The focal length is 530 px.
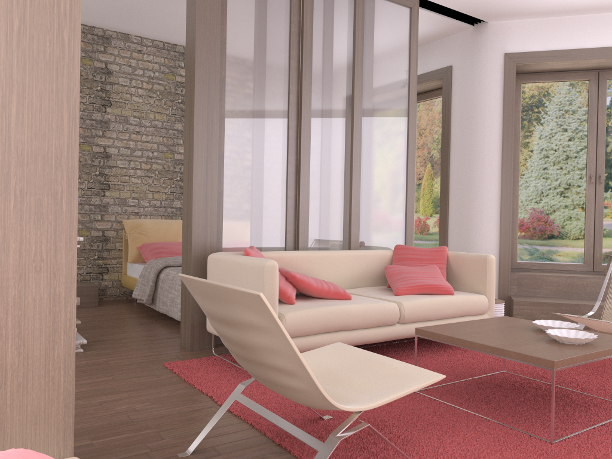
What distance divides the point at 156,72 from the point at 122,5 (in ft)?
3.75

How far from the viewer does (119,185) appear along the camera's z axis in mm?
6432

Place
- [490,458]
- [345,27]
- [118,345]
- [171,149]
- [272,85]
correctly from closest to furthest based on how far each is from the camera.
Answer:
[490,458]
[118,345]
[272,85]
[345,27]
[171,149]

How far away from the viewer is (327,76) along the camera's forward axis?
4718 mm

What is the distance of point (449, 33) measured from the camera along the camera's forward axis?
6222 mm

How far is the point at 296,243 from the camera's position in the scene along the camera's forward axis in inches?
181

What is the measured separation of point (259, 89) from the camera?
4385 mm

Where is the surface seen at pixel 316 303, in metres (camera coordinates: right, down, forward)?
(0.07, 0.50, 3.58)

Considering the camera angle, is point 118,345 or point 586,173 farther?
point 586,173

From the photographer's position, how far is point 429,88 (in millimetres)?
6846

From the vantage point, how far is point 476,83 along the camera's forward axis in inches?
235

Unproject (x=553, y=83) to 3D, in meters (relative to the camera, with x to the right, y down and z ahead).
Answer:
(2.81, -1.65, 6.01)

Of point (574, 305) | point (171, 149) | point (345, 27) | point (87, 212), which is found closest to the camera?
point (345, 27)

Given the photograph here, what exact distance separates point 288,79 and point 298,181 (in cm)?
88

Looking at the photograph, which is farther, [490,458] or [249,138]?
[249,138]

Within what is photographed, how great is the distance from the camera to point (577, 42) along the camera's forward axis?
5.61 m

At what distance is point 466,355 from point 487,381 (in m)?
0.62

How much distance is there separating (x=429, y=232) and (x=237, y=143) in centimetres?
353

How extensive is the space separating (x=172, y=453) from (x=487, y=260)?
302 cm

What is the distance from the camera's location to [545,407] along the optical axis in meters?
2.85

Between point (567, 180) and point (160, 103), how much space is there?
495 cm

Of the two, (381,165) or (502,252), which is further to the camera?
(502,252)

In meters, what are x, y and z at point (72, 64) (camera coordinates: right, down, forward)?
(-0.43, -0.31, 0.98)
